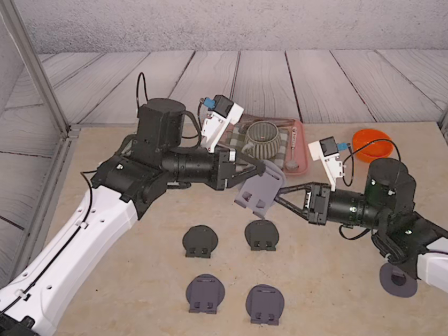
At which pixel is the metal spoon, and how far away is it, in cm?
(291, 166), 110.9 cm
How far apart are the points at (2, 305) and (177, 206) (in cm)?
64.1
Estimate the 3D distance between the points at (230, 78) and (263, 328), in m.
0.657
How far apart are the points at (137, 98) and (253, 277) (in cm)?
54.1
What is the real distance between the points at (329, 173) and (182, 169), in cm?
24.6
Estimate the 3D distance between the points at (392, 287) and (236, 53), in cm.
69.4
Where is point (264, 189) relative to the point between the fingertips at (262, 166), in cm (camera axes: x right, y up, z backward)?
0.4, -4.0, -1.3
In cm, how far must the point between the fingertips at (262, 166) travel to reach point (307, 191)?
8.6
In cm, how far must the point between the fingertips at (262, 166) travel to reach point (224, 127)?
10.4
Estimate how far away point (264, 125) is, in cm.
114.4
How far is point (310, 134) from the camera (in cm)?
122.2
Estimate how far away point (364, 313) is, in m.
0.875
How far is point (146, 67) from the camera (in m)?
1.116
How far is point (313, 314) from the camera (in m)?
0.872
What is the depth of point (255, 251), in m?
0.957
